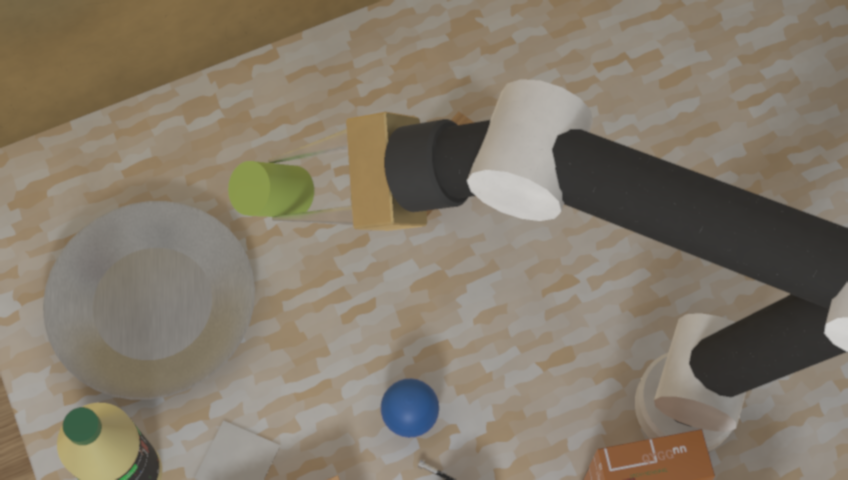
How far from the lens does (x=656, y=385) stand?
127.1 centimetres

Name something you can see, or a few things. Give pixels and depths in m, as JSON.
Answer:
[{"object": "bottle", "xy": [106, 446], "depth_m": 1.132}, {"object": "cylinder", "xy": [270, 189], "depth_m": 1.128}]

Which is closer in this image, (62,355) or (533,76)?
(62,355)

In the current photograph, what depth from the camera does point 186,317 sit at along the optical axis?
1334mm

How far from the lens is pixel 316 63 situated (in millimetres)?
1450

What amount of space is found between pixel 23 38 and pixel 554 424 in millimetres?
632

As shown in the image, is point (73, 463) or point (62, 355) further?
point (62, 355)

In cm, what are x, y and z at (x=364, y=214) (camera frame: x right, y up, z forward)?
(-4.8, 2.1, 107.7)

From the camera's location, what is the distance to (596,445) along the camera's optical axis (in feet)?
4.215

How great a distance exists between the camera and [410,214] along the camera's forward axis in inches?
42.70

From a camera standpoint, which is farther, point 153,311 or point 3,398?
point 3,398

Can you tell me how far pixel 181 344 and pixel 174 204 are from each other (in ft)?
0.483

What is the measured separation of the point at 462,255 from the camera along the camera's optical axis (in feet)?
4.468

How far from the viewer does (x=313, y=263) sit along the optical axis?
1.359 metres

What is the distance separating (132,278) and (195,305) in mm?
72

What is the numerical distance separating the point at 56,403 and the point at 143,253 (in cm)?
17.4

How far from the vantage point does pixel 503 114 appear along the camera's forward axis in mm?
1007

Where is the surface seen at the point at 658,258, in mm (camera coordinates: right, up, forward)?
(241, -19, 1359)
